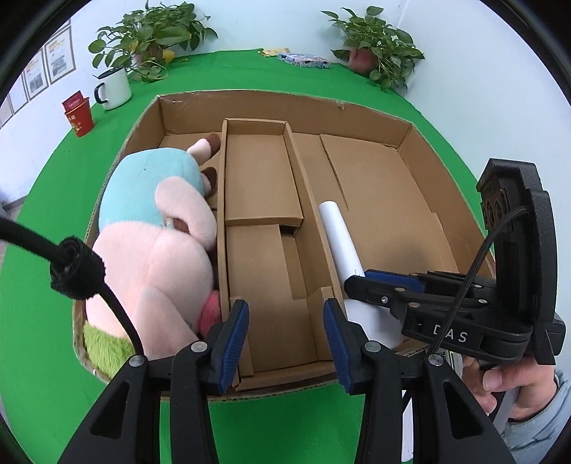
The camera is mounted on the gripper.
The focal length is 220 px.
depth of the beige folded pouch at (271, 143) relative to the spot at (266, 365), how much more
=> I can't see the beige folded pouch here.
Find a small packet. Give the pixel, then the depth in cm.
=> (303, 59), 58.1 cm
